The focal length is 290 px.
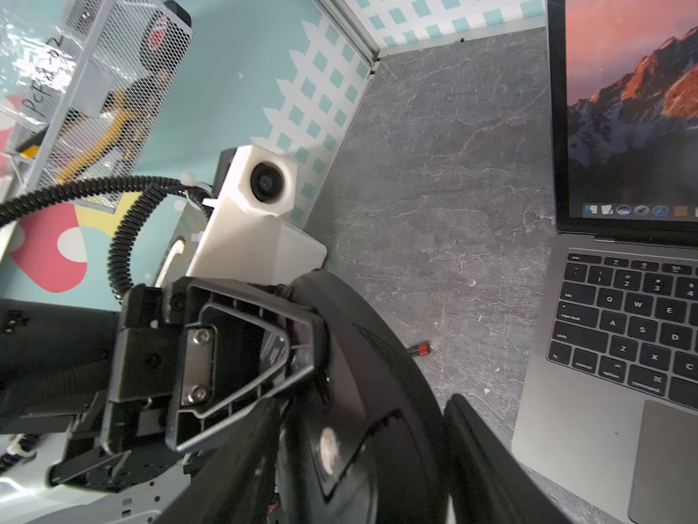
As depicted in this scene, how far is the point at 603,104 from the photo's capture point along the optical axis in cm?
21.6

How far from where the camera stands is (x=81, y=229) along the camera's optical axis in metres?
0.497

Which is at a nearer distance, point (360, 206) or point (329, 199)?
point (360, 206)

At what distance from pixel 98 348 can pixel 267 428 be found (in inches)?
5.96

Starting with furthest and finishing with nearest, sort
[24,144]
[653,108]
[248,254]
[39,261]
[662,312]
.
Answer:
[39,261]
[24,144]
[662,312]
[653,108]
[248,254]

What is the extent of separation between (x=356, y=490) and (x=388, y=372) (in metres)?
0.026

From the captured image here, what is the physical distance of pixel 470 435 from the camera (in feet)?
0.236

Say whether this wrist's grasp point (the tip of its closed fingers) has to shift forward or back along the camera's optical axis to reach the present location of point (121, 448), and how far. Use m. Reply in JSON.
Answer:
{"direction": "forward", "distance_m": 0.029}

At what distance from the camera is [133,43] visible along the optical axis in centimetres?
35.1

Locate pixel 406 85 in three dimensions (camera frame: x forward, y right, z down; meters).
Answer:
(0.542, 0.110, -0.312)

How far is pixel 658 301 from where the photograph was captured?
0.784ft

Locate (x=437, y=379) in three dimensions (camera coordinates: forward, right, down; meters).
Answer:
(0.357, 0.109, 0.133)

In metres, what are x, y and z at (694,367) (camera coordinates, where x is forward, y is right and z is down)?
(0.218, 0.268, 0.076)

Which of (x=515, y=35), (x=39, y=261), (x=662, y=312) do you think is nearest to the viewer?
(x=662, y=312)

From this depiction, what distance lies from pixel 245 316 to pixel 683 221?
341 millimetres

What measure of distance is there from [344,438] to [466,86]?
0.510 metres

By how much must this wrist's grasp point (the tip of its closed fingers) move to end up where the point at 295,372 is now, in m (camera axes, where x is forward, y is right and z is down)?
(0.001, -0.022, -0.015)

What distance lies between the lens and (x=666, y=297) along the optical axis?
0.237 metres

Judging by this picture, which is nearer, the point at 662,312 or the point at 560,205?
the point at 662,312

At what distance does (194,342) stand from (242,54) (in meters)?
0.586

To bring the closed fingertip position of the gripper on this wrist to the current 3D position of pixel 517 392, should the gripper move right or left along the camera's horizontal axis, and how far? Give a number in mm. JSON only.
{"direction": "right", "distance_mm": 170}

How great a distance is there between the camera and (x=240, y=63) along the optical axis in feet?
1.796

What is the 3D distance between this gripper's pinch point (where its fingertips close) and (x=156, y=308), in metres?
0.108

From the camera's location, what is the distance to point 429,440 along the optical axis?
0.237 ft

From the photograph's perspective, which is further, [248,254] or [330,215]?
[330,215]

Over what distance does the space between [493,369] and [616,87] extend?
0.853ft

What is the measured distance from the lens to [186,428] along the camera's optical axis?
12.4 centimetres
